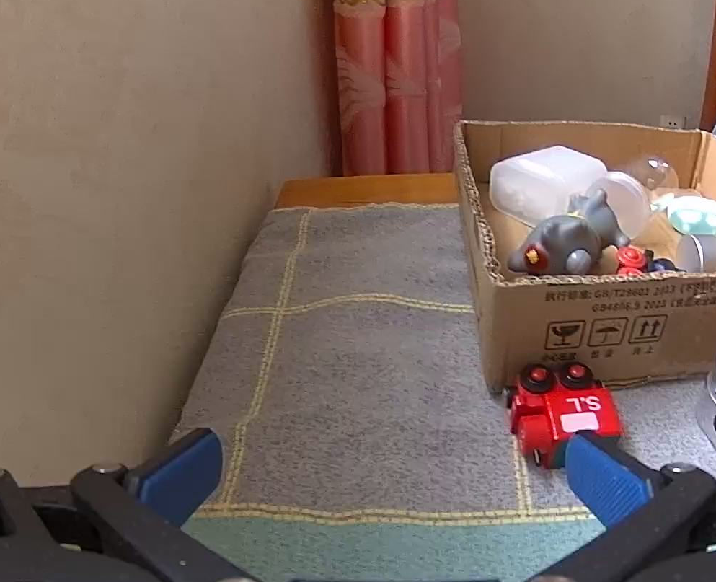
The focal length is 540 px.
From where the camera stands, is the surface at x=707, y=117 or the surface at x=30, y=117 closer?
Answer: the surface at x=30, y=117
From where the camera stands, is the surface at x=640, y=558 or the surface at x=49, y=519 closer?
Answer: the surface at x=640, y=558
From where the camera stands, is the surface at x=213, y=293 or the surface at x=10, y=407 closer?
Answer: the surface at x=10, y=407
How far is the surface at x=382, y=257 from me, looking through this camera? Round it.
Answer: 40 cm
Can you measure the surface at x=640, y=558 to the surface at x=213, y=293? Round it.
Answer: 35 cm
